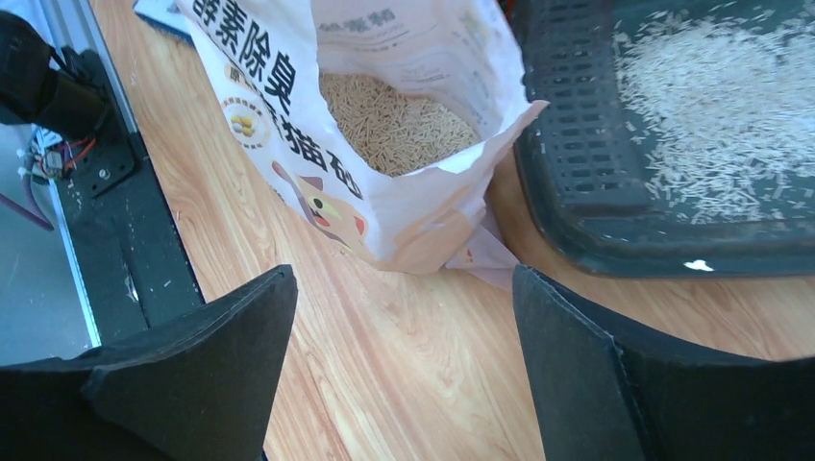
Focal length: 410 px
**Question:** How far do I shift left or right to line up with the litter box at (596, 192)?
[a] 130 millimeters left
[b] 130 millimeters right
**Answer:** b

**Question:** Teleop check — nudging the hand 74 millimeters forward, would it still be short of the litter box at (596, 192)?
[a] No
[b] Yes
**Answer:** b

